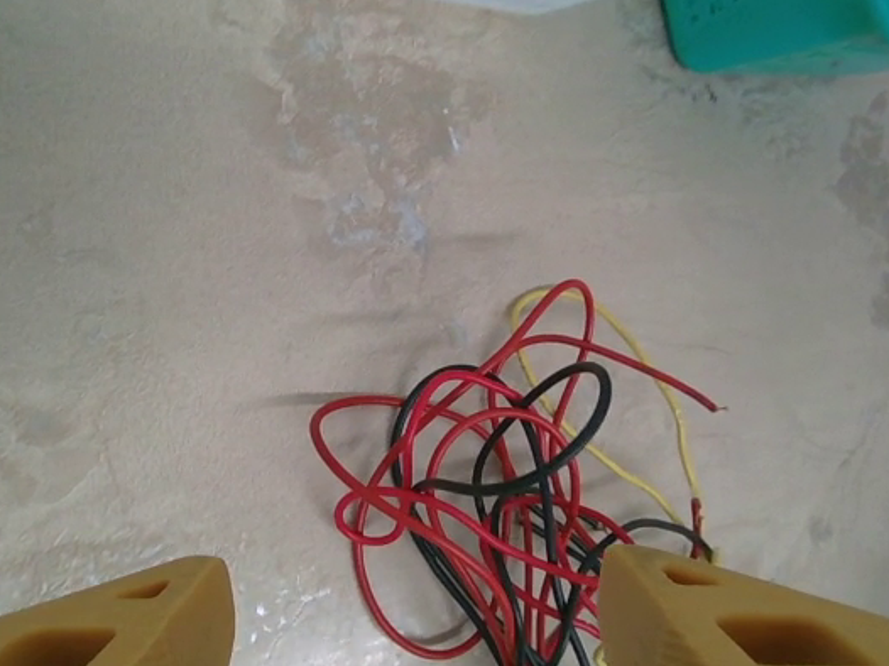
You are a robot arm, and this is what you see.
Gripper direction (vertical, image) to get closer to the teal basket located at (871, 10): up.
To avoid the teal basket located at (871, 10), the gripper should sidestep left.
